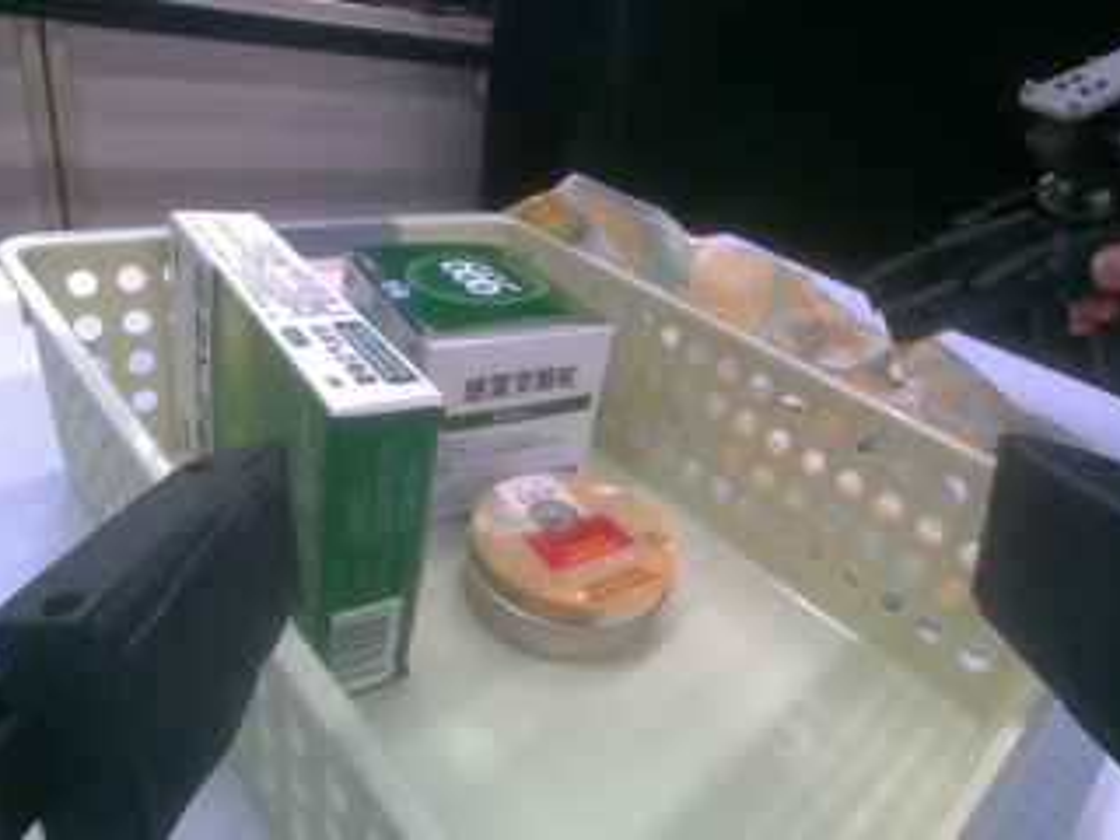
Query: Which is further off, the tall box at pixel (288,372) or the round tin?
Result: The round tin is further away.
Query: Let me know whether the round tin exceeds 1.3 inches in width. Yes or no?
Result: Yes.
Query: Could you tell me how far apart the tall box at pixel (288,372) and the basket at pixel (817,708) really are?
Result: Just about 7.5 inches.
